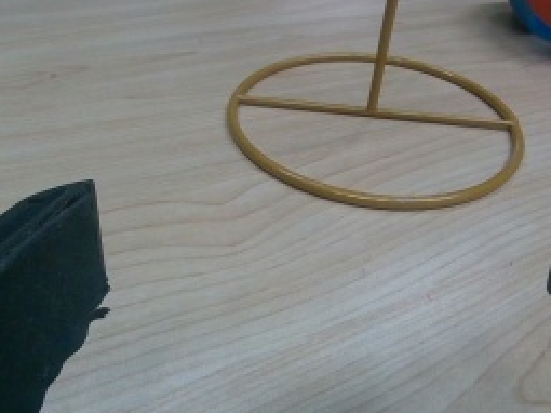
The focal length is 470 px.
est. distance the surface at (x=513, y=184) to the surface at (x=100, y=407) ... 0.193 m.
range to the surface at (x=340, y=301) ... 0.164 m.
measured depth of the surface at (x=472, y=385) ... 0.141 m.
